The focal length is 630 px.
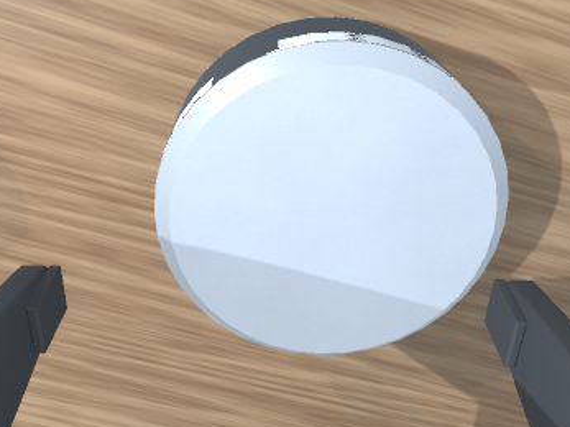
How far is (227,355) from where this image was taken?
0.211 m

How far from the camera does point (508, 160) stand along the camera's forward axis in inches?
7.07

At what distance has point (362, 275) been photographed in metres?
0.155

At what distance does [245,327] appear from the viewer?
0.161 meters

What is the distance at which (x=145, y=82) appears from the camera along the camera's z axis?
6.52 inches

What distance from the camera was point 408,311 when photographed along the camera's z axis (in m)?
0.160

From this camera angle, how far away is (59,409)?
0.220m

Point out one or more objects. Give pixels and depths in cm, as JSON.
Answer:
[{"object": "can", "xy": [329, 188], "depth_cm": 14.3}]
